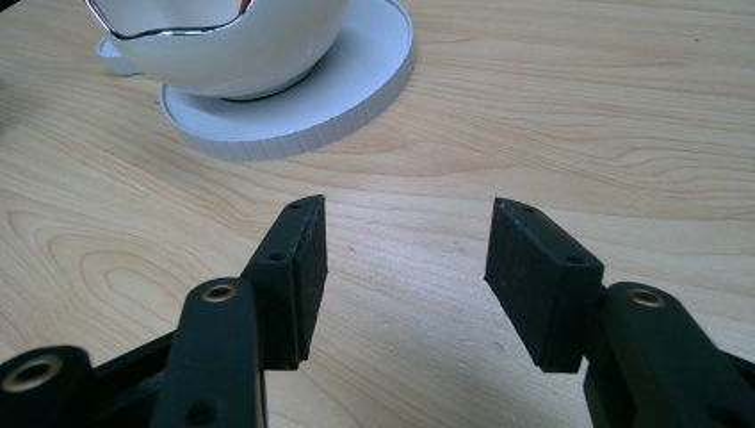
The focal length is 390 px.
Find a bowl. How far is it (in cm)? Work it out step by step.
Location: (223, 45)
Endpoints: (118, 49), (326, 49)
Apparent span = 326 - 118 = 208 px
Real span: about 10.0 cm
Distance = focal length * real span / apparent span = 390 * 10.0 / 208 = 18.8 cm
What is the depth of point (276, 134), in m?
0.20
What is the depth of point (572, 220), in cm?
16.2
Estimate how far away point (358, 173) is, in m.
0.20
